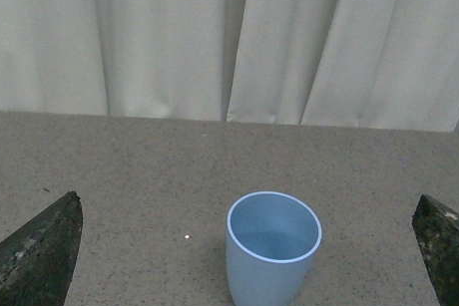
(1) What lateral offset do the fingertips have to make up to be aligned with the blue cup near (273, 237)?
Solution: right by 5.5 cm
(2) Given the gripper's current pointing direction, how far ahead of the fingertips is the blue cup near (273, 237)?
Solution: 20.7 cm
